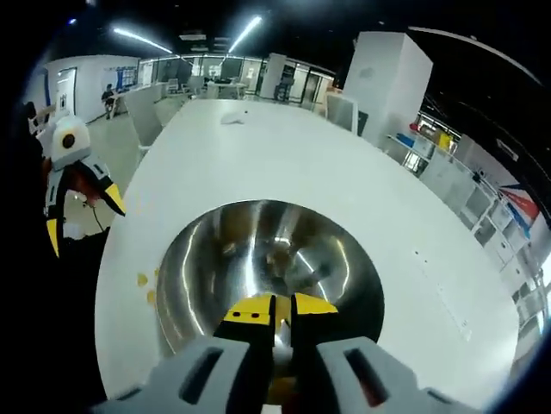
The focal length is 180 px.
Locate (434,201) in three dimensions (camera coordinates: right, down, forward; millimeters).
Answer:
(668, -30, 606)

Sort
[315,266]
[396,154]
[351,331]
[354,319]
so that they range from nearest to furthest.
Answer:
[351,331] → [354,319] → [315,266] → [396,154]

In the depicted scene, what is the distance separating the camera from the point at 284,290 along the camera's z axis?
0.18 m

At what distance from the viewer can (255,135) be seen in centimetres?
64.6

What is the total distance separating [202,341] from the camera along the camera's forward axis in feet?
0.16

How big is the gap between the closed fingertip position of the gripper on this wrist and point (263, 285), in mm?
64

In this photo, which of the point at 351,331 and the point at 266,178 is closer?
the point at 351,331

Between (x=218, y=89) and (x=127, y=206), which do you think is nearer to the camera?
(x=127, y=206)

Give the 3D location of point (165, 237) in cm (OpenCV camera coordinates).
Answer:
(-18.0, 4.5, 23.1)

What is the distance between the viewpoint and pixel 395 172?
0.72m

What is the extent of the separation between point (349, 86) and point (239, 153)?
3.16 metres

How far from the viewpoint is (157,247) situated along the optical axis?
21.4cm

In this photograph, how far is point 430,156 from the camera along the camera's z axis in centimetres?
168.7

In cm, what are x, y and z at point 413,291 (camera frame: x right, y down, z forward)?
(23.3, 15.0, 24.1)

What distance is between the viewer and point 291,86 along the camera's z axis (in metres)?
5.38

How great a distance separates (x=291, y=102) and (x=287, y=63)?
152.8 centimetres

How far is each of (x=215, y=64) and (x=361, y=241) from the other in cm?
702.7

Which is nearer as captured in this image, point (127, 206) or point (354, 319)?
point (354, 319)

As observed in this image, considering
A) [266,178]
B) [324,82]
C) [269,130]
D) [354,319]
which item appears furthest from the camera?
[324,82]

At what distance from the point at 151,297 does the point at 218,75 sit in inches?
273.21

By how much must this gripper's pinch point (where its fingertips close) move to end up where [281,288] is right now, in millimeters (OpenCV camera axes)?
(-15, 29, 50)

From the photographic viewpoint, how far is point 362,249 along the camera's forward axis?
178 mm

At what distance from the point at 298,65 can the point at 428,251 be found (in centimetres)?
680.7

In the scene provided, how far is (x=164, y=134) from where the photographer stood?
21.15 inches

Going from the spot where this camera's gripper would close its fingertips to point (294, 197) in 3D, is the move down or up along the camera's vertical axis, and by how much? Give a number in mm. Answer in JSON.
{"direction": "up", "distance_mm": 79}

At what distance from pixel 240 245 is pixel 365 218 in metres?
0.30

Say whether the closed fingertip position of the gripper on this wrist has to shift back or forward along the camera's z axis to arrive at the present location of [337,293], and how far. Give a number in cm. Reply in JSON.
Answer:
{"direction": "forward", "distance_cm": 2.4}
